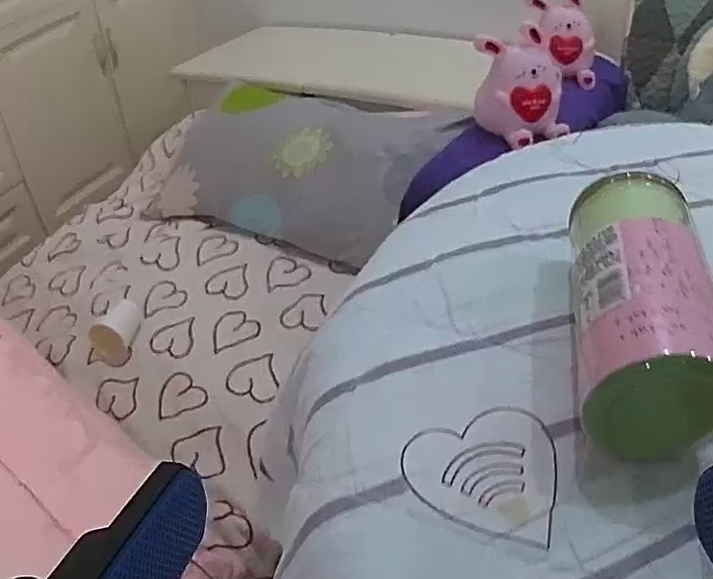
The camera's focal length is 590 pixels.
Q: Next: the surface at (154,111) or the surface at (240,129), which is closer to the camera?
A: Looks like the surface at (240,129).
Q: Are the camera and the surface at (539,421) separated by more than 30 cm?
A: No.
Q: How far does the camera sit from the surface at (177,93)?
A: The camera is 191.9 cm from the surface at (177,93).
Q: Work out how far the surface at (465,73) is from the camera's viewpoint.
A: Depth: 121.2 cm.
Q: Is the camera closer to the surface at (418,102) than to the surface at (356,376)?
A: No.
